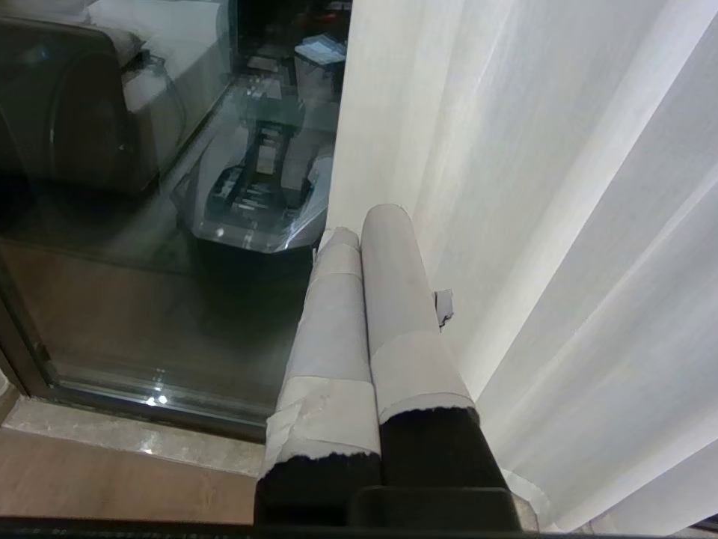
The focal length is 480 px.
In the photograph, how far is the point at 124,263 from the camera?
81.0cm

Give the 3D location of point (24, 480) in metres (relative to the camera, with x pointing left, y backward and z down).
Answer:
(0.723, -0.978, 0.456)

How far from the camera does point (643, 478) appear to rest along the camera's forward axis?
79.5 centimetres

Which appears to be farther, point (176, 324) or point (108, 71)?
point (176, 324)

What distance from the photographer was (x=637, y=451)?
2.599 ft

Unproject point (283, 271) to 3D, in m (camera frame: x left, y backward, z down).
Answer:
(0.123, -0.781, 0.003)

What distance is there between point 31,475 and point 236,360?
0.54 meters

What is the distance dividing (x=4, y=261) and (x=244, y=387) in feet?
1.71

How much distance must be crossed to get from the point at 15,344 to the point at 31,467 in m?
0.28

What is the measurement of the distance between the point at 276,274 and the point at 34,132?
0.41 metres

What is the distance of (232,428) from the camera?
108.8 centimetres

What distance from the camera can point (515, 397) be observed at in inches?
34.08

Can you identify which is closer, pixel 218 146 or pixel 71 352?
pixel 218 146

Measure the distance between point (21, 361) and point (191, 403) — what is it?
0.38 m

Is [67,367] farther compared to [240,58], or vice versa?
[67,367]

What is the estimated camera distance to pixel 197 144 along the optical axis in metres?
0.64

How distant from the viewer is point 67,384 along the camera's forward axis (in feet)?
3.50

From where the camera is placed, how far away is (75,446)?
3.395 ft

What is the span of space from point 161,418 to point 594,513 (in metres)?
0.91

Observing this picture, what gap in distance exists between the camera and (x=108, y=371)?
1039mm

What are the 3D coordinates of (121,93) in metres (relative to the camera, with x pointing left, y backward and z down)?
(0.307, -0.600, -0.228)
